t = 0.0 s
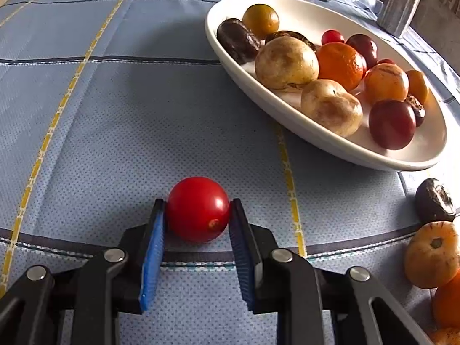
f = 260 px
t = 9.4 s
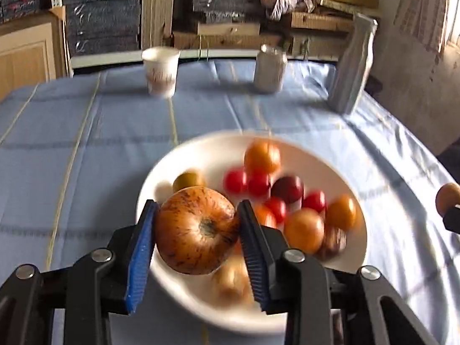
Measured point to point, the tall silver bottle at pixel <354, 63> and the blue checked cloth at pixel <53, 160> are 56.5 centimeters apart.
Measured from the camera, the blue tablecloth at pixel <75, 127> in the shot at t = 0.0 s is 16.2 centimeters away.
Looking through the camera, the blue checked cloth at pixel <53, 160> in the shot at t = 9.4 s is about 34.7 centimeters away.
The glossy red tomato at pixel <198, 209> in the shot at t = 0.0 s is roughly 2.8 centimeters across.
